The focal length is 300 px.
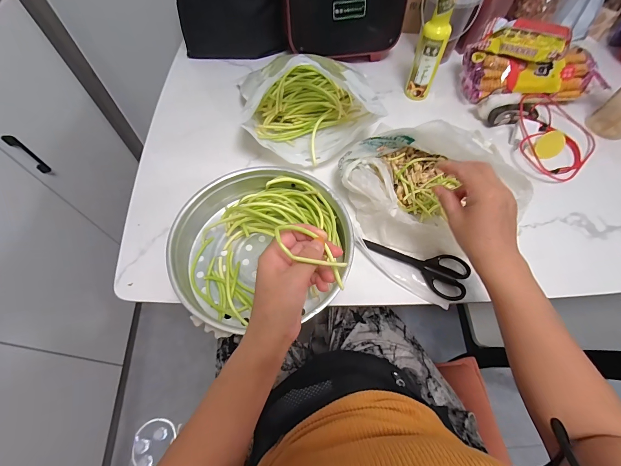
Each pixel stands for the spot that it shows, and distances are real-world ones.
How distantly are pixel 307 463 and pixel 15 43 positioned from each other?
1.05 metres

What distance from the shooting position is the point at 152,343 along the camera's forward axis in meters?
1.14

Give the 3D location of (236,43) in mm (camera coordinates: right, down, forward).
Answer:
(-174, -447, 700)

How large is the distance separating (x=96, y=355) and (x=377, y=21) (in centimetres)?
118.2

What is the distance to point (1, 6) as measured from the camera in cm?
67.5

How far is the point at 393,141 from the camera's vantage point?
0.53 metres

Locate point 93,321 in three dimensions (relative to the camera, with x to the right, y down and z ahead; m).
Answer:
(-0.646, 0.264, 0.882)

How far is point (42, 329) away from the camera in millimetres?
732

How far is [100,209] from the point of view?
0.95m

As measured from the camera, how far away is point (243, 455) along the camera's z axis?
28.1 cm

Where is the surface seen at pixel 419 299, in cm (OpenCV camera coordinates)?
(16.1, 9.8, 44.0)

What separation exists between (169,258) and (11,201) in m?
0.55

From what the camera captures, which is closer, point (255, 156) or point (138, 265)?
point (138, 265)

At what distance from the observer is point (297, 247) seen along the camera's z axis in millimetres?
317

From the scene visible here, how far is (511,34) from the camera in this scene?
592 millimetres

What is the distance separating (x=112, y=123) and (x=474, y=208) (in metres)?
1.20

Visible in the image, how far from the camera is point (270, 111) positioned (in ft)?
1.84

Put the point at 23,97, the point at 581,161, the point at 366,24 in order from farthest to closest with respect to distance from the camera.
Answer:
the point at 23,97 → the point at 366,24 → the point at 581,161

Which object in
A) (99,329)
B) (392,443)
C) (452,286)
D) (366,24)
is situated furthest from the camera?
(99,329)

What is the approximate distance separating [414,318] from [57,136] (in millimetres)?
1257

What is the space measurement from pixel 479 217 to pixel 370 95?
13.58 inches

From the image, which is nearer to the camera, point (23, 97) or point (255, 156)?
point (255, 156)

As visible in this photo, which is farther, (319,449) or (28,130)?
(28,130)
